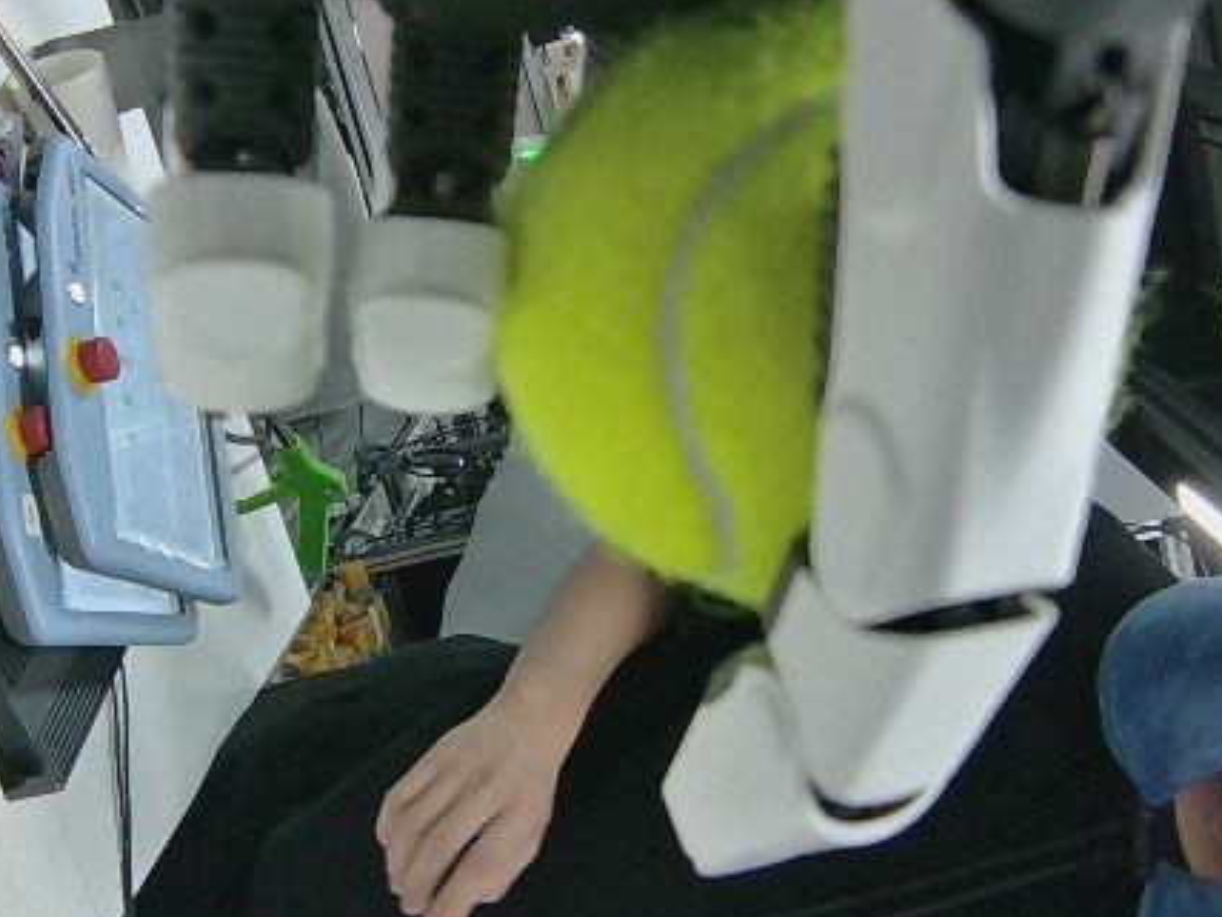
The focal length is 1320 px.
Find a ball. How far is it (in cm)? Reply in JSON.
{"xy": [683, 318], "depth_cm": 11.4}
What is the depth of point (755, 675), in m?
0.12
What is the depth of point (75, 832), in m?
0.90
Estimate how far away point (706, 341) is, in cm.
11.3
